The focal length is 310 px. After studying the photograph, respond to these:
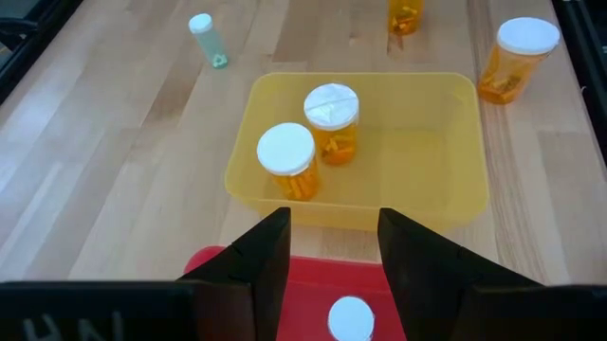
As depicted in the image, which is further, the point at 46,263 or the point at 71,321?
the point at 46,263

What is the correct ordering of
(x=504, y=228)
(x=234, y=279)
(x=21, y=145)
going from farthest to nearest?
(x=21, y=145), (x=504, y=228), (x=234, y=279)

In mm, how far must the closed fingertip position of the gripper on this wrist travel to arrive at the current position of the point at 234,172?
152

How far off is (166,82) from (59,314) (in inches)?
16.61

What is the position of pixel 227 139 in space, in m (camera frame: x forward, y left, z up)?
(0.342, 0.088, 0.038)

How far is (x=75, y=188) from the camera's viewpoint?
0.340 metres

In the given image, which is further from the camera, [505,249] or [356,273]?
[505,249]

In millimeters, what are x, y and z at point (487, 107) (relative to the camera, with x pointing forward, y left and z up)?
(311, -185, 68)

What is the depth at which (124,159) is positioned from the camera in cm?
35.0

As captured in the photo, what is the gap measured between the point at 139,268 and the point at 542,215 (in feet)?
1.168

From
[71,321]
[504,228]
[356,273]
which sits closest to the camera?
[71,321]

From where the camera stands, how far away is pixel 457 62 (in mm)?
347

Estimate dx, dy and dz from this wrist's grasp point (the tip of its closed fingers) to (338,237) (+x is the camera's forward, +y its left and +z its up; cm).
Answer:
(16.0, -1.8, -3.6)

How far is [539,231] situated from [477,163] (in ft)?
0.302

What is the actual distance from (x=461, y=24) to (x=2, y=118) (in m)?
0.618

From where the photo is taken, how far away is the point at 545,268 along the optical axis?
23.4 centimetres

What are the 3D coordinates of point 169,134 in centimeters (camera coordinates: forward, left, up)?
(35.7, 16.0, 4.6)

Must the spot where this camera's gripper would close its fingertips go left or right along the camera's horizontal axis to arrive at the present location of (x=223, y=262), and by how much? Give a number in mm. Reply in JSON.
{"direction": "left", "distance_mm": 28}

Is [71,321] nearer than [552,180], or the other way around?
[71,321]

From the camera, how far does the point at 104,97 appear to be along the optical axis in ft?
1.336

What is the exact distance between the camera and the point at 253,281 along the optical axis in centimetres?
6.2

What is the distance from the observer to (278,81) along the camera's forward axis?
0.928ft

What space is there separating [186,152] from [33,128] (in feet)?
0.768

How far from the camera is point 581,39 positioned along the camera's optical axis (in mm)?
336

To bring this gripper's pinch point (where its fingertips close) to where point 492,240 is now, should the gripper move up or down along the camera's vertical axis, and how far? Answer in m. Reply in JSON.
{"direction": "down", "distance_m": 0.035}

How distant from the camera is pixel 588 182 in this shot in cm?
26.0

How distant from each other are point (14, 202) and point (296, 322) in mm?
348
